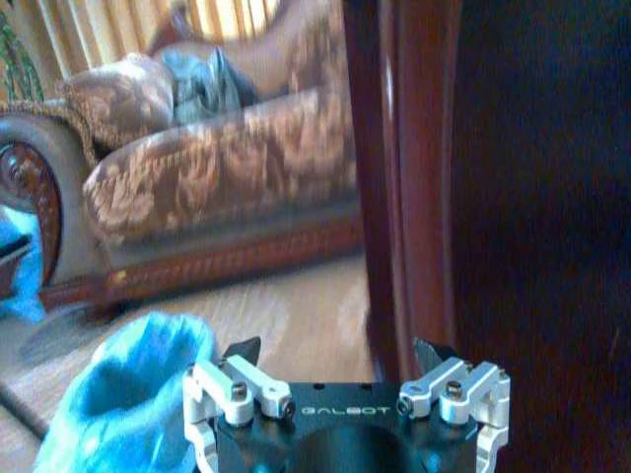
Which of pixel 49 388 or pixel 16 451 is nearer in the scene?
pixel 16 451

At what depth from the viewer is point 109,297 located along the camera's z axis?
1.146m

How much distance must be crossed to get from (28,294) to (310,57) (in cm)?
147.5

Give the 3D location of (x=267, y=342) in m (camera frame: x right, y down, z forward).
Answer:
(-0.153, 0.225, 0.965)

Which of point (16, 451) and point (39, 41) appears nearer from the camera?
point (16, 451)

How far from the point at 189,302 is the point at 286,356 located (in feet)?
1.700

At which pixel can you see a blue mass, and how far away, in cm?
(128, 393), 57.1 cm

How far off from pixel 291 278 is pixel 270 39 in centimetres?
110.5

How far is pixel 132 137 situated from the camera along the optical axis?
3.570ft

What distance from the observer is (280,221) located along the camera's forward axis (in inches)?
43.94

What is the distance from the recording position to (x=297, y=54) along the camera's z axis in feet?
4.982

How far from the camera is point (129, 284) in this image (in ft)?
3.739

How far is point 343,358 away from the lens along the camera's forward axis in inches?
33.99

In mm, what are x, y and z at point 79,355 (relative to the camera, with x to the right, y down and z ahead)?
(-825, 291, 1098)

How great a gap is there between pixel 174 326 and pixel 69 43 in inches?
100.60

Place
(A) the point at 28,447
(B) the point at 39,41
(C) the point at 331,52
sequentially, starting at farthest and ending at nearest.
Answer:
1. (B) the point at 39,41
2. (C) the point at 331,52
3. (A) the point at 28,447

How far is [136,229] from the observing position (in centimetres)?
101.2

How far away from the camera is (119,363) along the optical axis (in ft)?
1.850
